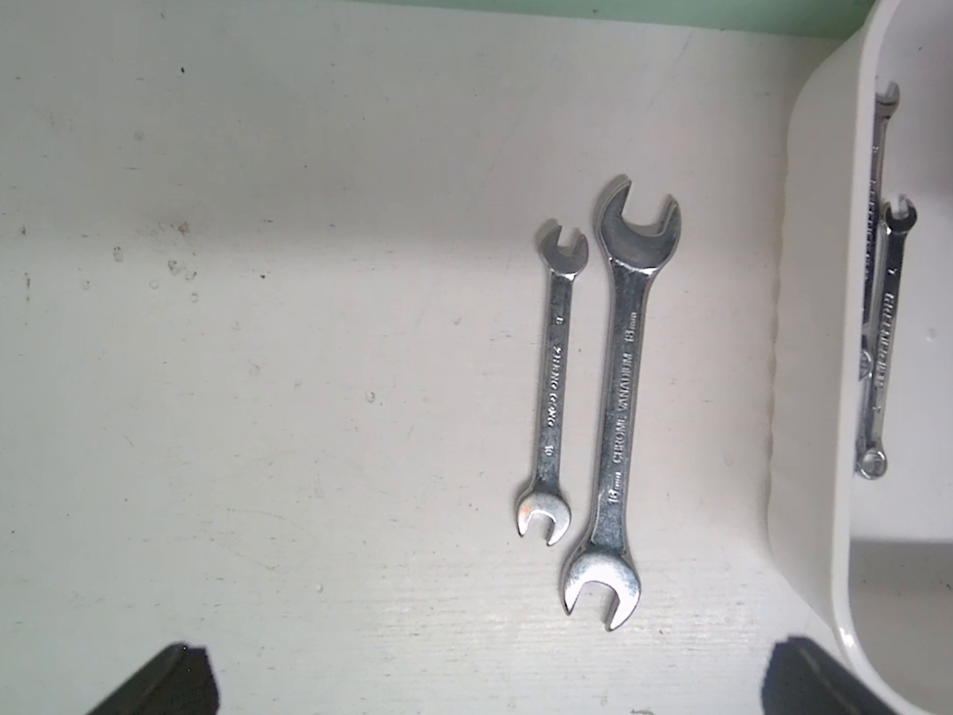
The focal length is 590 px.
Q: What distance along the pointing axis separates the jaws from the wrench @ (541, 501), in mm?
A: about 126 mm
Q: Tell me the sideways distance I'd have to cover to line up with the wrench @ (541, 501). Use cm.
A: 1.9 cm to the right
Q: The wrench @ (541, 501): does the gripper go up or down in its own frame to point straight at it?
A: down
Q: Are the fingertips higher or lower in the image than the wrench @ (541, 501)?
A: lower
